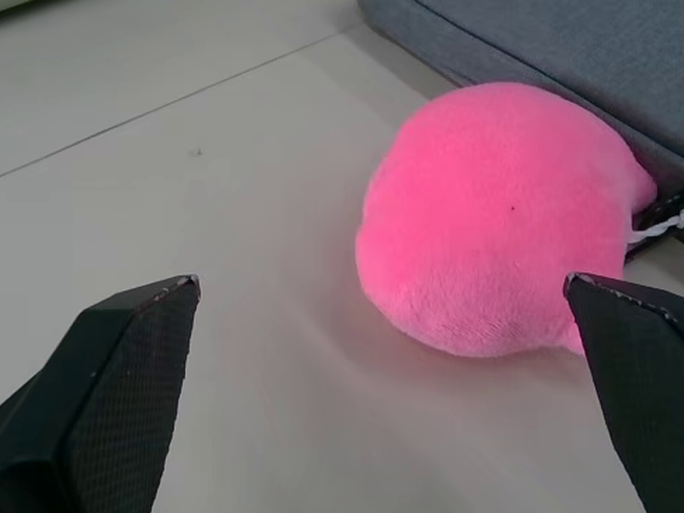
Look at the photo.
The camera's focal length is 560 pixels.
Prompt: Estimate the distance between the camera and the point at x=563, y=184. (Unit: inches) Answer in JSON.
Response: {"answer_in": 6.0}

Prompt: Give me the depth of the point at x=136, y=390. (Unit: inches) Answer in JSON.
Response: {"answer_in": 2.9}

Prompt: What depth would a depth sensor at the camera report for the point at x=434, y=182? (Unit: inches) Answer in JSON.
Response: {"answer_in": 6.3}

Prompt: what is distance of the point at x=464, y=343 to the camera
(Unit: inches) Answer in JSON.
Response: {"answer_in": 6.1}

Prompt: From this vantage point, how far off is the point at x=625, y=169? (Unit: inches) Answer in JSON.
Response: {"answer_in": 6.6}

